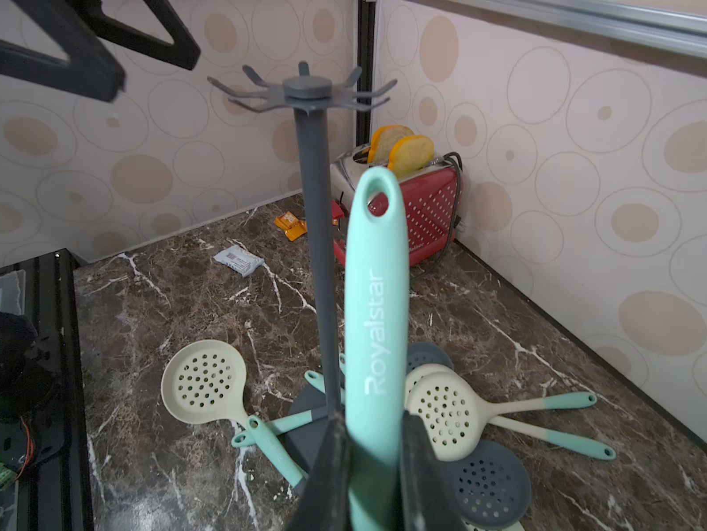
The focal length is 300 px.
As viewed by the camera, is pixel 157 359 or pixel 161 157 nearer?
pixel 157 359

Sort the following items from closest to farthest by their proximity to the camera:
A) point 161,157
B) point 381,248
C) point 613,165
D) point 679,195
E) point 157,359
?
point 381,248, point 679,195, point 613,165, point 157,359, point 161,157

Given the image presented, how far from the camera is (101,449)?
41.4 cm

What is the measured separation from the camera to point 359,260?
3.68 inches

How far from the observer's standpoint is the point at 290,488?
1.255 ft

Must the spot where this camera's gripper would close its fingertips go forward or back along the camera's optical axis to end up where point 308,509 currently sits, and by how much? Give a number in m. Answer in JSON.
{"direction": "back", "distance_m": 0.035}

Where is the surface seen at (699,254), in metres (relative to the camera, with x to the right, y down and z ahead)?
(0.471, -0.014, 0.367)

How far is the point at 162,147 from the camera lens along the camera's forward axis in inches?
25.15

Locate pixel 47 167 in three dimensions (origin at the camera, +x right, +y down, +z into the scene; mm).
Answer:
(-534, -161, 562)

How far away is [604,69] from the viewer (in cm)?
38.1

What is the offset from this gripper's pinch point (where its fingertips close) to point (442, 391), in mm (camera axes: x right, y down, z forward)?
(116, 111, 303)

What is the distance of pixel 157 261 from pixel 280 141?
38.3 cm

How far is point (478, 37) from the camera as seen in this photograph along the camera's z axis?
509 mm

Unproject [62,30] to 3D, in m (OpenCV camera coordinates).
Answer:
(-0.107, -0.081, 0.118)

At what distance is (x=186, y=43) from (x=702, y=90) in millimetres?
533

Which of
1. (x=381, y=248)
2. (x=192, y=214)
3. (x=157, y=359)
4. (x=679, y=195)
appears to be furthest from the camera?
(x=192, y=214)

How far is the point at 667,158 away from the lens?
361mm

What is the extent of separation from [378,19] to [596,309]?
0.742m

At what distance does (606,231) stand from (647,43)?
0.244 meters

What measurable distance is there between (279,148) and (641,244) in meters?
0.764

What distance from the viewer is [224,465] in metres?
0.401

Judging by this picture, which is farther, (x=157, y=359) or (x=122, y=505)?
(x=157, y=359)

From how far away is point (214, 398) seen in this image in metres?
0.439

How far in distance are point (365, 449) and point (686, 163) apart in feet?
1.729

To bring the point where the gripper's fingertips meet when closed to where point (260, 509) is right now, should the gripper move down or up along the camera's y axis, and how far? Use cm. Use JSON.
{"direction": "down", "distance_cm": 22.5}

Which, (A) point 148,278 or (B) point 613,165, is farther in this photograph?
(A) point 148,278

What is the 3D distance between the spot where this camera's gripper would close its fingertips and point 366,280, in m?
0.046
